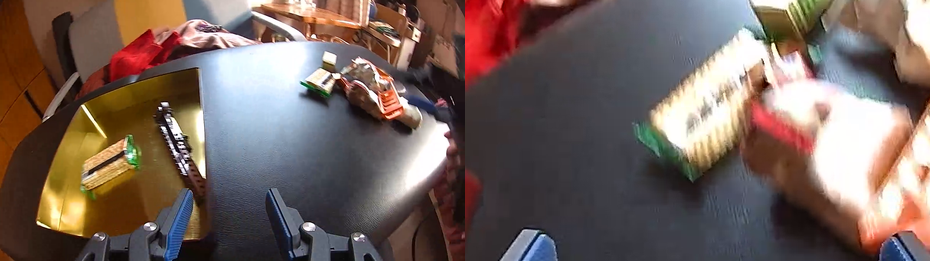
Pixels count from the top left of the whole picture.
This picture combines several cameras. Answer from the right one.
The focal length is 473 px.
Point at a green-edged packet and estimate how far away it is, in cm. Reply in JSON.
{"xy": [707, 116], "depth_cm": 27.8}
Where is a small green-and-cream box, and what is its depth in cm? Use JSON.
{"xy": [799, 5], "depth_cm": 30.4}
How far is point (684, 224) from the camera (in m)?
0.254
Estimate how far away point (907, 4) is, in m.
0.214
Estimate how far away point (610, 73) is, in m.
0.403
